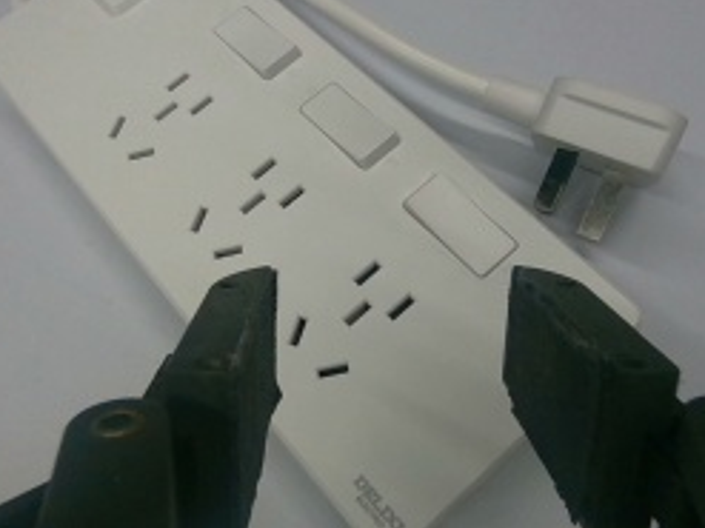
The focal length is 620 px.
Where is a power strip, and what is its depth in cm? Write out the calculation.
Pixel: (244, 158)
Endpoints: (177, 310), (389, 98)
Size in pixels = √((389 − 177)² + (310 − 98)²) = 300 px
Physical size ≈ 8.4 cm
Depth = focal length × physical size ÷ size in pixels = 620 × 8.4 ÷ 300 = 17.4 cm
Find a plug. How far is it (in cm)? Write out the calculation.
Pixel: (615, 132)
Endpoints: (534, 126), (646, 182)
Size in pixels = √((646 − 534)² + (182 − 126)²) = 125 px
Physical size ≈ 3.4 cm
Depth = focal length × physical size ÷ size in pixels = 620 × 3.4 ÷ 125 = 16.9 cm
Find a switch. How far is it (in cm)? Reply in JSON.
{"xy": [355, 129], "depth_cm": 17.5}
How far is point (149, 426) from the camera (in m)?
0.068
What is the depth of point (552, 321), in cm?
8.6
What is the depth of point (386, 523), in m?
0.138
